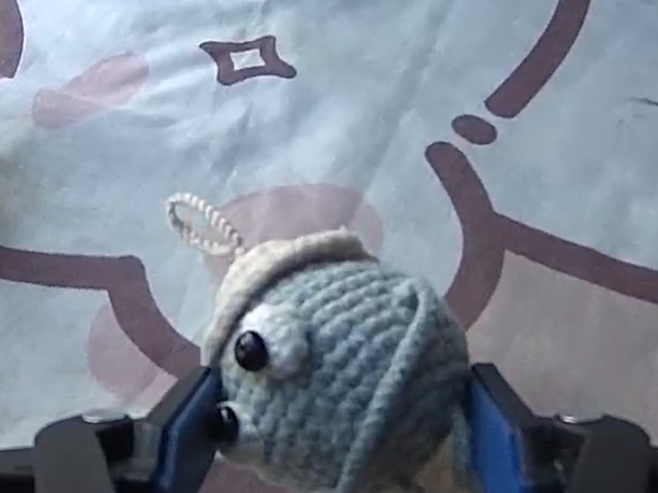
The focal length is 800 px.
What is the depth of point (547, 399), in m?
0.201
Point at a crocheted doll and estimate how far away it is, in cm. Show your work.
Location: (339, 358)
Opposite edges: (229, 409), (469, 372)
Apparent span = √((469 − 229)² + (409 − 372)²) = 243 px
Physical span ≈ 3.9 cm
Distance = focal length × physical span ÷ apparent span = 800 × 3.9 ÷ 243 = 12.8 cm
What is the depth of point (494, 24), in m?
0.290
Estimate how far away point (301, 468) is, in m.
0.122
